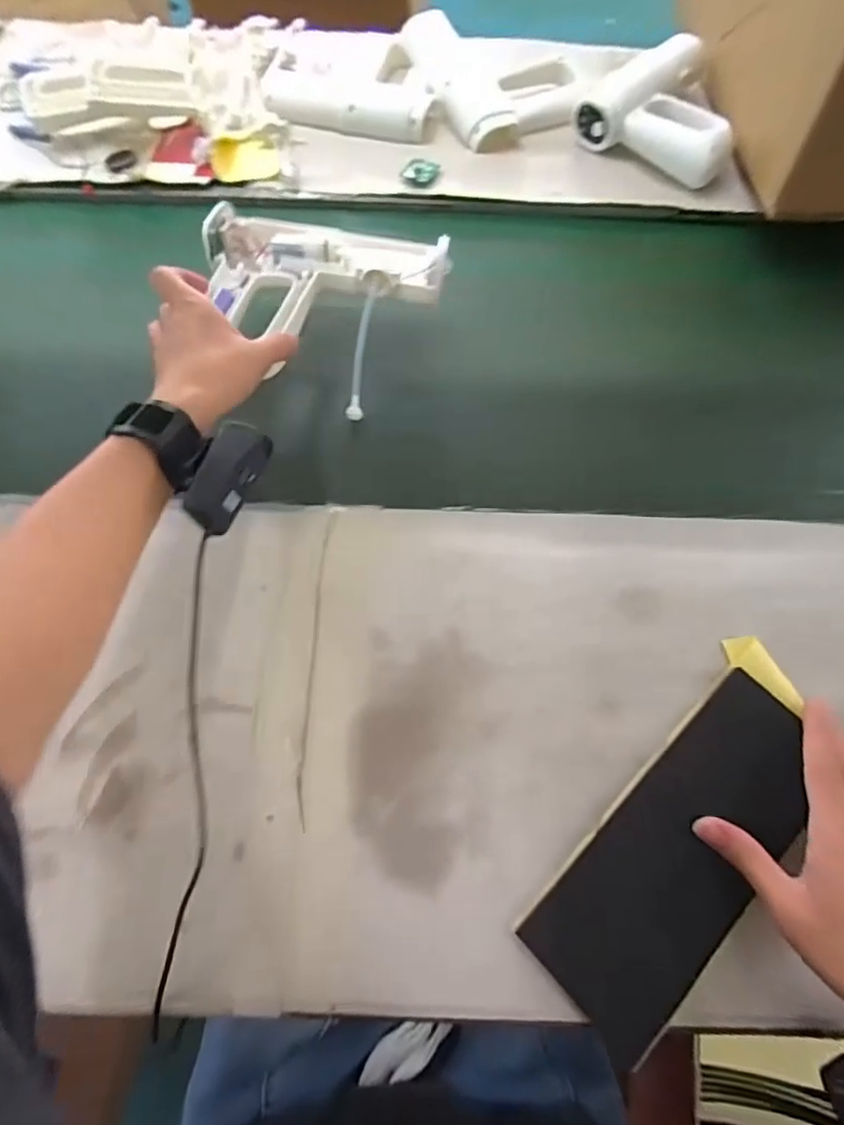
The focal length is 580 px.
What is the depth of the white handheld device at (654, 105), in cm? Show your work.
Opposite edges: (573, 124), (729, 124)
Actual span ~ 18.6 cm
Apparent span = 729 - 573 = 156 px
Distance from the camera = focal length * actual span / apparent span = 580 * 18.6 / 156 = 69.2 cm
